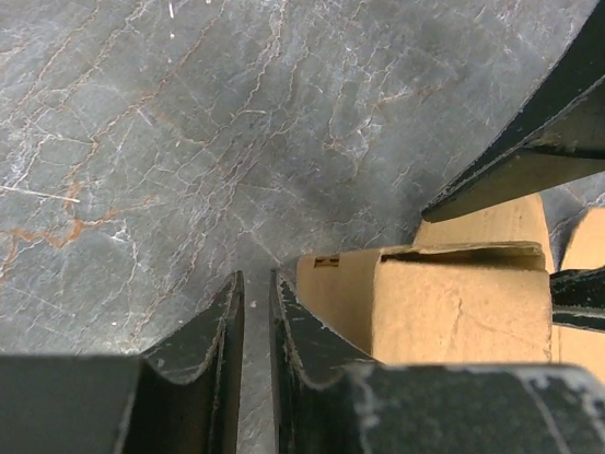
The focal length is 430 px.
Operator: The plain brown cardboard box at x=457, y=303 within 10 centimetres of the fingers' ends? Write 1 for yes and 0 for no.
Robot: 1
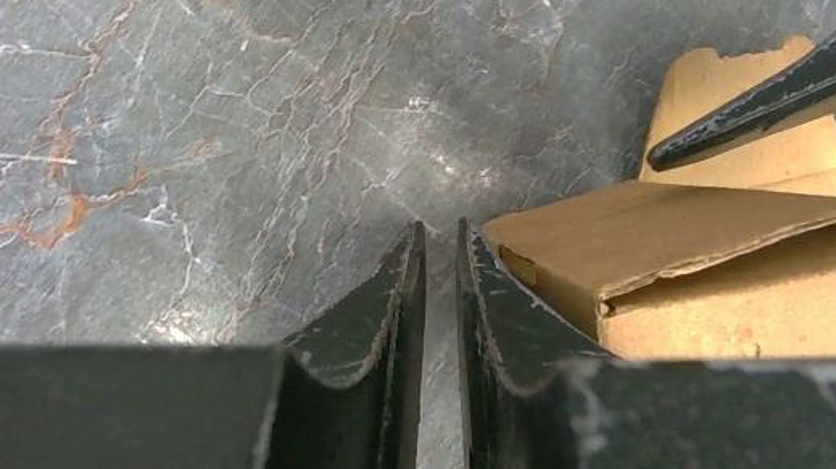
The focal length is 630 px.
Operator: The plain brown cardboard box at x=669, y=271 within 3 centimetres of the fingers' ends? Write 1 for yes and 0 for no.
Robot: 0
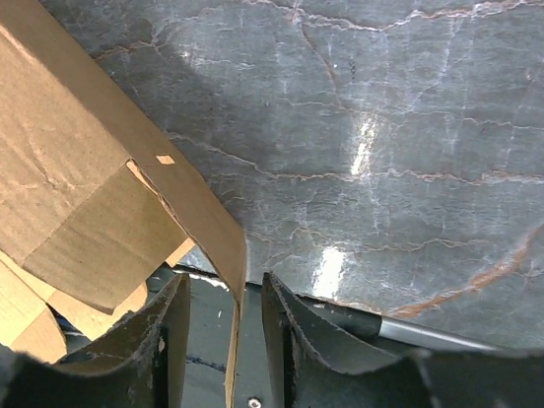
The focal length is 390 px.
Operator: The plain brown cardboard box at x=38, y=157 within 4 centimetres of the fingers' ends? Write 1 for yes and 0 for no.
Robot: 0
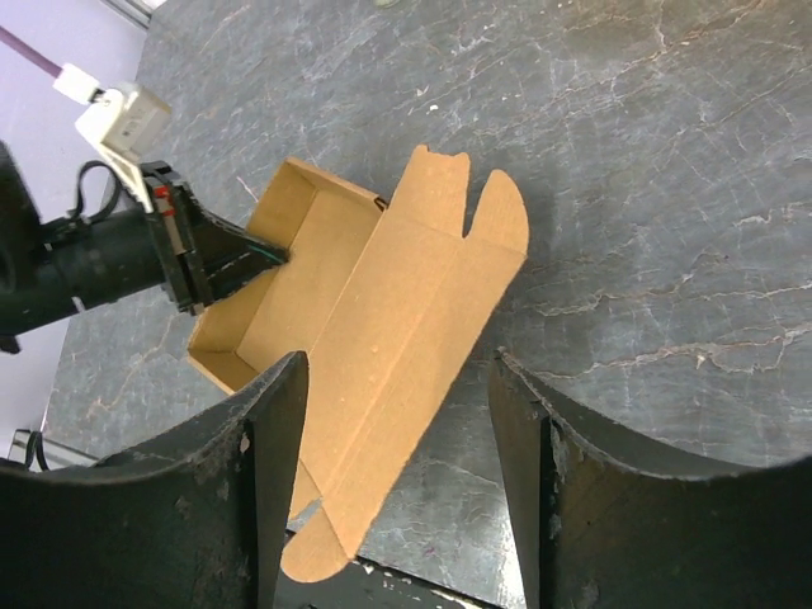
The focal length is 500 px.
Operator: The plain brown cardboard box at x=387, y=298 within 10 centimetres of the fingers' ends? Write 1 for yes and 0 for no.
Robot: 0
